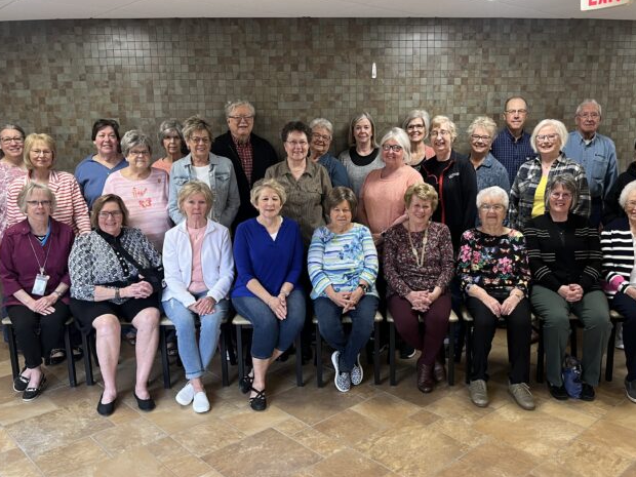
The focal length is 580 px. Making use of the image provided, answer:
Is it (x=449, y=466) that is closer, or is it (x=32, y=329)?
(x=449, y=466)

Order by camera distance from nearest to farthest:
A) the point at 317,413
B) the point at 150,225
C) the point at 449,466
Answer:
1. the point at 449,466
2. the point at 317,413
3. the point at 150,225

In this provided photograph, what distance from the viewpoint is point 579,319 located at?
340 cm

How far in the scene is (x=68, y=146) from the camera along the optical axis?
4786mm

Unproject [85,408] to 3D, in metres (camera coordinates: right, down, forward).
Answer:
(-1.37, 1.00, 3.44)

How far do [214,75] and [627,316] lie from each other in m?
3.44

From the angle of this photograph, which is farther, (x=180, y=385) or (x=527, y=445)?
(x=180, y=385)

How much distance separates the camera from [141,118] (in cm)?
473

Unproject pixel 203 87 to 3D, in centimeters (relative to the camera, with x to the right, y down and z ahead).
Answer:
(-91, -120, 468)

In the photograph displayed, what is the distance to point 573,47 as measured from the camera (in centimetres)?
477

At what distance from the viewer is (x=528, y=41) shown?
4751 millimetres

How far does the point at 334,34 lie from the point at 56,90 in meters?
2.26

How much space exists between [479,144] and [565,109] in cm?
123

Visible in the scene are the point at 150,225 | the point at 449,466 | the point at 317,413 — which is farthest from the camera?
the point at 150,225

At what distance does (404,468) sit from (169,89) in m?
3.41

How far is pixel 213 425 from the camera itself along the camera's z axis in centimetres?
319

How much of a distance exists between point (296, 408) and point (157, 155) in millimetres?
2531

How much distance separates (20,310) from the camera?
11.7 feet

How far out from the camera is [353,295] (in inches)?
138

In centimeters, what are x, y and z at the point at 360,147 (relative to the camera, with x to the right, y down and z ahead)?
(31, -67, 426)

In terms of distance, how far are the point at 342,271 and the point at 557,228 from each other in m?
1.36

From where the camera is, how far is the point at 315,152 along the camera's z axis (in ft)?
13.7

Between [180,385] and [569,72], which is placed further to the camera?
[569,72]
